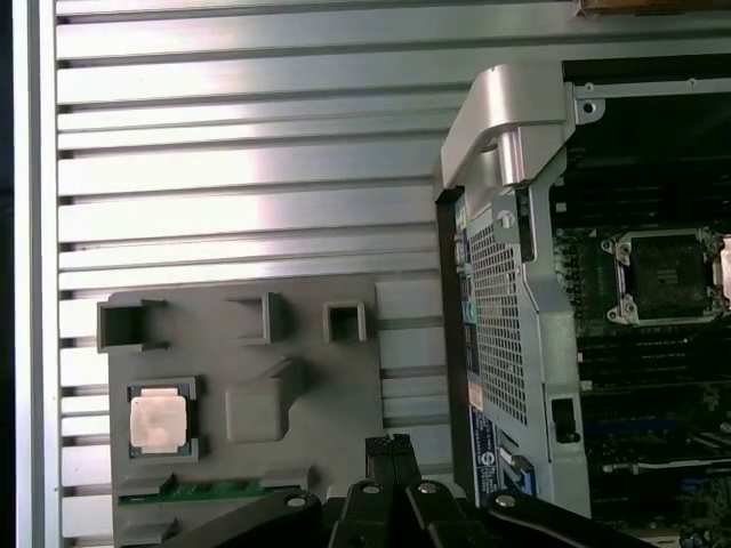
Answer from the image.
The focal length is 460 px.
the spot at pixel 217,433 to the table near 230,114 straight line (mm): 265
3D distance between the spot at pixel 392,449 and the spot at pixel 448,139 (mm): 213
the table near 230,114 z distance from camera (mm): 386
